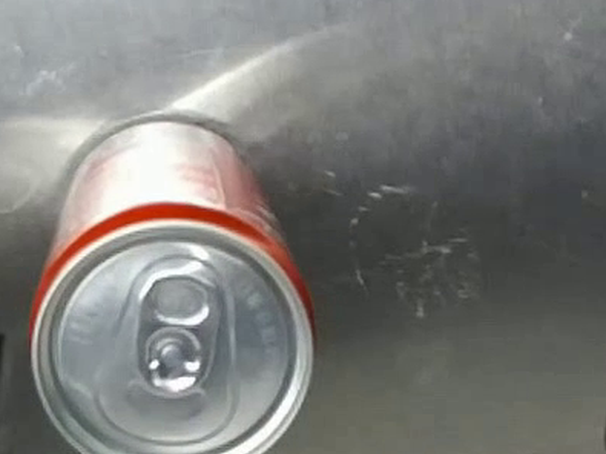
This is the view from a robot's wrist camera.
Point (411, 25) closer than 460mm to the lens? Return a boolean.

True

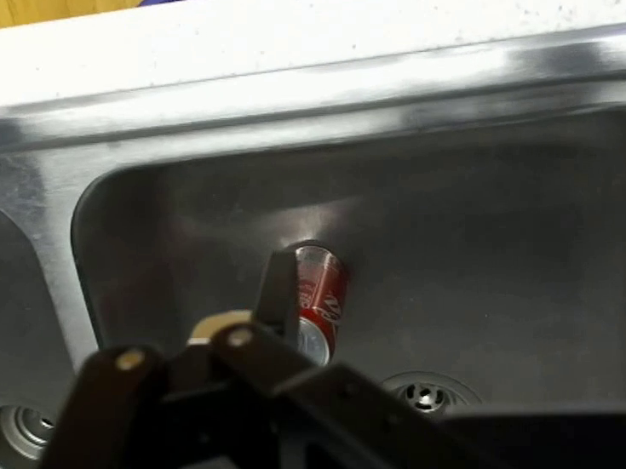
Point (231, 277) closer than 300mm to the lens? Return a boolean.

False

